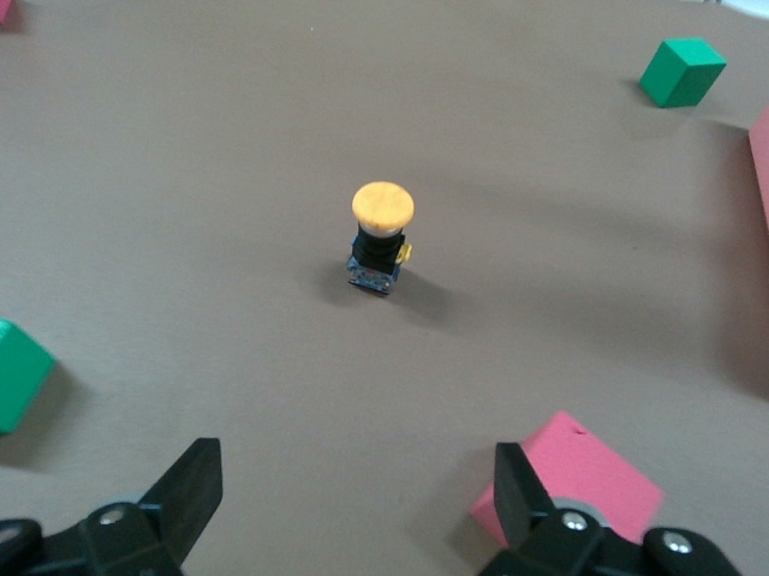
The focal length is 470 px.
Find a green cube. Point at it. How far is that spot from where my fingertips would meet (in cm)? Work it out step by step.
Where the fingertips would meet: at (359, 469), depth ≈ 16.4 cm
Green cube: at (685, 66), depth ≈ 46.7 cm
Forward = object depth − fingertip depth = 46.7 − 16.4 = 30.3 cm
Right of the fingertips ≈ 31.1 cm
Down from the fingertips ≈ -29.2 cm
Total distance = √(forward² + right² + down²) = √(30.3² + 31.1² + (-29.2)²) = 52.3 cm
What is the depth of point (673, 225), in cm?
40.6
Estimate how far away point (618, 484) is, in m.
0.23
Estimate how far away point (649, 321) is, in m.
0.35
